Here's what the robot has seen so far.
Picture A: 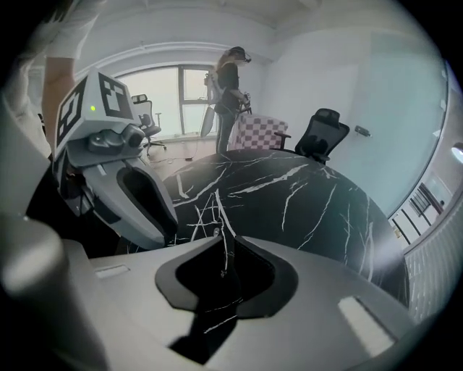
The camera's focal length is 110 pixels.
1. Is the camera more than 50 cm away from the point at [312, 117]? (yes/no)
Yes
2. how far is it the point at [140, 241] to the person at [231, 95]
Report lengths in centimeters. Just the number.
153.1
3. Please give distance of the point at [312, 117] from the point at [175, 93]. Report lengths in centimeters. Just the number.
280.9
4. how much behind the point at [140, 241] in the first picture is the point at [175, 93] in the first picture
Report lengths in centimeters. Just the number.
187.8
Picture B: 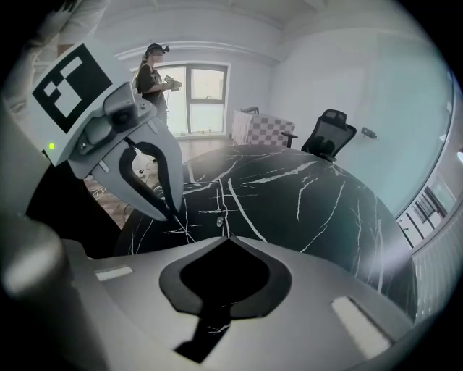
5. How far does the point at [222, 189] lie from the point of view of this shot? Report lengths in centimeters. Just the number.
21.7
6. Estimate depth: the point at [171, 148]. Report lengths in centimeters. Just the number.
10.8
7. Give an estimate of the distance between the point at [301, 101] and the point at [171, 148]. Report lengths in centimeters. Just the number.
233.3
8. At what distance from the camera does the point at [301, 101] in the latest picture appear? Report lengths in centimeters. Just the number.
145.1
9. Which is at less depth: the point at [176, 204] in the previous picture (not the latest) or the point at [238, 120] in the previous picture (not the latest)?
point at [176, 204] in the previous picture (not the latest)
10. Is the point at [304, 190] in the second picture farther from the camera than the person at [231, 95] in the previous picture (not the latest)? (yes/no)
No
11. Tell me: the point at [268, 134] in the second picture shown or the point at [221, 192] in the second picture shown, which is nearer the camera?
point at [221, 192] in the second picture shown
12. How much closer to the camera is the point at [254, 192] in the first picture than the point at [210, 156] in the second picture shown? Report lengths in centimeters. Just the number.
7.8
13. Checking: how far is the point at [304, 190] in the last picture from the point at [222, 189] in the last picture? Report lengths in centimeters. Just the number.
19.4
